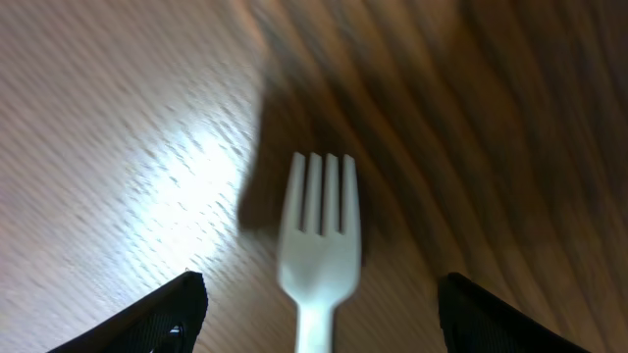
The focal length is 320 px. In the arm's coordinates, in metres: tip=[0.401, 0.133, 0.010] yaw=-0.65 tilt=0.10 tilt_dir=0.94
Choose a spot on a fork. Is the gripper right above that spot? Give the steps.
Fork: at (319, 253)
Where the gripper would land: (313, 266)
Error right in the picture ~ 0.003 m
Error up in the picture ~ 0.005 m
Picture right, in the arm's axes = (cos(yaw), sin(yaw)) = (cos(-0.65), sin(-0.65)) = (0.796, -0.605)
Picture up, in the arm's axes = (-sin(yaw), cos(yaw)) = (0.605, 0.796)
Move = error right * picture right + error up * picture up = 0.003 * (0.796, -0.605) + 0.005 * (0.605, 0.796) = (0.005, 0.002) m
New position = tip + move = (0.401, 0.133) + (0.005, 0.002) = (0.406, 0.135) m
Length of the move = sqrt(0.005**2 + 0.002**2) = 0.005 m
Lined up (within 0.02 m)? 0.005 < 0.02, so yes
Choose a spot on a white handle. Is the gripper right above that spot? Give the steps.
White handle: at (315, 328)
Where the gripper would land: (313, 266)
Error right in the picture ~ 0.002 m
Error up in the picture ~ -0.027 m
Picture right, in the arm's axes = (cos(yaw), sin(yaw)) = (cos(-0.65), sin(-0.65)) = (0.796, -0.605)
Picture up, in the arm's axes = (-sin(yaw), cos(yaw)) = (0.605, 0.796)
Move = error right * picture right + error up * picture up = 0.002 * (0.796, -0.605) + (-0.027) * (0.605, 0.796) = (-0.015, -0.023) m
New position = tip + move = (0.401, 0.133) + (-0.015, -0.023) = (0.386, 0.110) m
Length of the move = sqrt((-0.015)**2 + (-0.023)**2) = 0.027 m
Lined up (within 0.02 m)? 0.027 >= 0.02, so no
